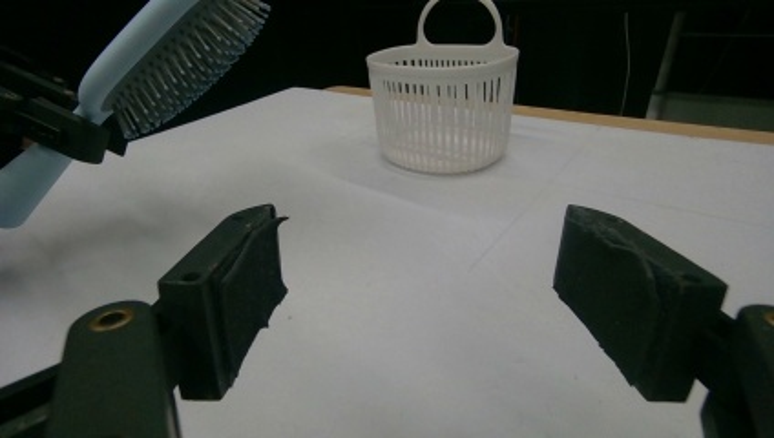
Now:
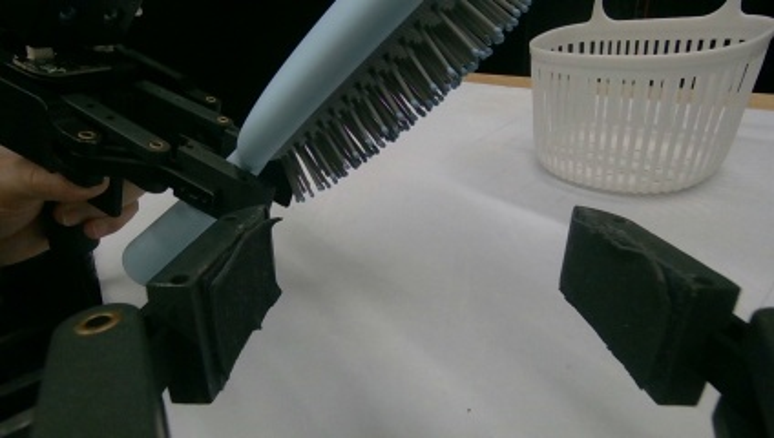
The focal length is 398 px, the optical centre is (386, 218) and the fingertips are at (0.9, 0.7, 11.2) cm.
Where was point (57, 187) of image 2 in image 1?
out of view
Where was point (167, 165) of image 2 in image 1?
[19, 110]
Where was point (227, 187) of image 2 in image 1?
[71, 127]
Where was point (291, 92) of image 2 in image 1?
[114, 55]
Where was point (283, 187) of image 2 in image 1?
[116, 132]
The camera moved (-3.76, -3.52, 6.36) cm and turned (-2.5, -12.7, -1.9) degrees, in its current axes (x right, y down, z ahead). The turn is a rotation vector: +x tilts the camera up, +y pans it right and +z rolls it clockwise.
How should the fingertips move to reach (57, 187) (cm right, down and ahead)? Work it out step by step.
In image 1: out of view, so can't triangulate
Estimated depth ≈ 16.0 cm
Right of the camera ≈ -13.4 cm
Down from the camera ≈ -1.3 cm
From the fingertips = (right, down, depth) − fingertips = (-13.4, -1.3, 16.0) − (0.9, 0.7, 11.2) = (-14.3, -2.0, 4.8) cm
Between the fingers? no
